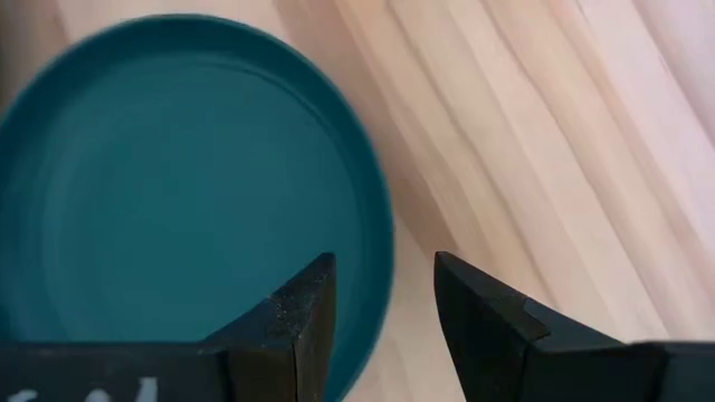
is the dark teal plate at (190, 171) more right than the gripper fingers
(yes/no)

no

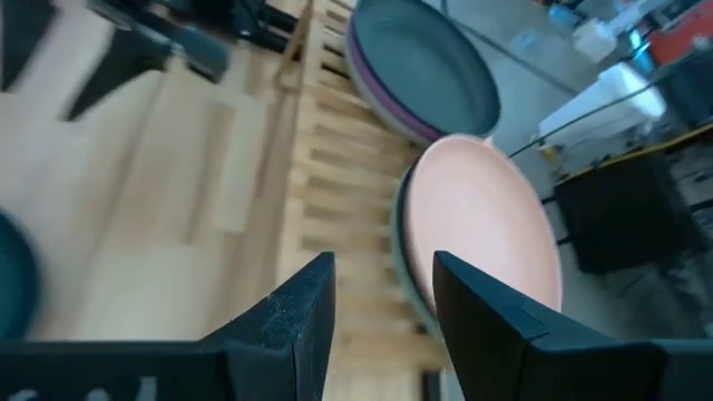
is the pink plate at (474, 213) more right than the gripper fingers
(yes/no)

yes

